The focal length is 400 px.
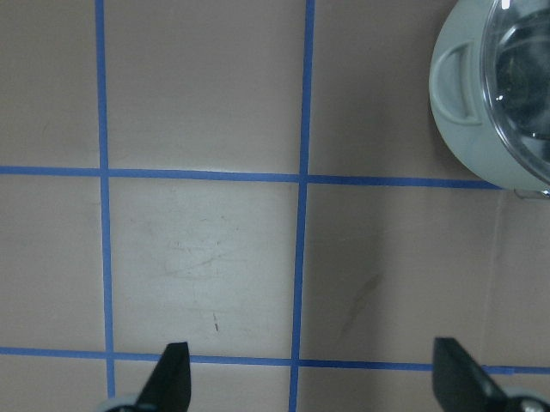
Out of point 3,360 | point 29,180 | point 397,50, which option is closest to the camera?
point 397,50

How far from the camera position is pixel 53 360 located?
0.519 m

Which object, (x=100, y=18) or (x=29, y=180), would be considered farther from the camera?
(x=29, y=180)

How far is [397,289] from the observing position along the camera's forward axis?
1.625 feet

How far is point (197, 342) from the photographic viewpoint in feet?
1.678

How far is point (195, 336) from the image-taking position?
51.0cm

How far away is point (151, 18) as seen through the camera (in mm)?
451

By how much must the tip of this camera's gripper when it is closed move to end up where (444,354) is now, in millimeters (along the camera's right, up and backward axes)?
(44, 8, 26)

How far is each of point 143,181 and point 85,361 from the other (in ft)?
0.829

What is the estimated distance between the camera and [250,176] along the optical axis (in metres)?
0.477

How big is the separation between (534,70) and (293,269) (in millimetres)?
344

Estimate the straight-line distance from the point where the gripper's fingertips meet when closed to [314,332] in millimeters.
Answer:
363

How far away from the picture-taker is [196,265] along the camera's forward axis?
496mm

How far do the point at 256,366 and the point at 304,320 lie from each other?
8.9 centimetres

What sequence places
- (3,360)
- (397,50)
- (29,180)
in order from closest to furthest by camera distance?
(397,50)
(29,180)
(3,360)

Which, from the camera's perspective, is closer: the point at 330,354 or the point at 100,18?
the point at 100,18

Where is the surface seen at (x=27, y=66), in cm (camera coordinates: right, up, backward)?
(-29.3, 16.2, -46.2)

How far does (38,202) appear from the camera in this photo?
48.6 centimetres

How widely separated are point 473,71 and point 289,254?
10.96 inches

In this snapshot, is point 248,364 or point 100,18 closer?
point 100,18

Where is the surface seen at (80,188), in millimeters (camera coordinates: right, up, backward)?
(-241, 21, -483)

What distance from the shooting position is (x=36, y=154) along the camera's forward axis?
1.567 ft

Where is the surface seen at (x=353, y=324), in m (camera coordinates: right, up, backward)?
(0.095, -0.151, -0.504)

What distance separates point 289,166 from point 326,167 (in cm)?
4.5

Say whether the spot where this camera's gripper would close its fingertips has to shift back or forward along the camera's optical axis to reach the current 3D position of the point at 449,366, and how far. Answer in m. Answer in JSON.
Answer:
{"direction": "back", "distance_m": 0.030}

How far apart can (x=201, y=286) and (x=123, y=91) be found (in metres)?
0.252

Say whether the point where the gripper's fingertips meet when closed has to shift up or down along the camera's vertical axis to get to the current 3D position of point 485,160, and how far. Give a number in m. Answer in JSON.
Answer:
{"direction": "up", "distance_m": 0.101}
